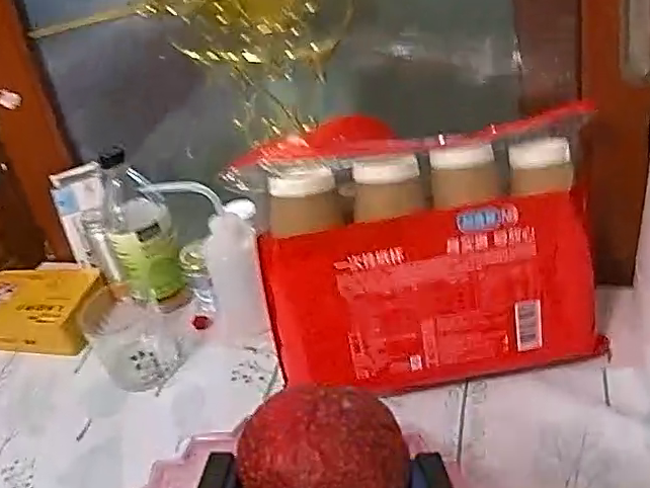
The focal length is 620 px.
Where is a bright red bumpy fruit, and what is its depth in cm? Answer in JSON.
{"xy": [323, 459], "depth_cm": 10.5}
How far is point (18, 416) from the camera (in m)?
0.619
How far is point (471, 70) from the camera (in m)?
0.563
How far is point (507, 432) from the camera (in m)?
0.505
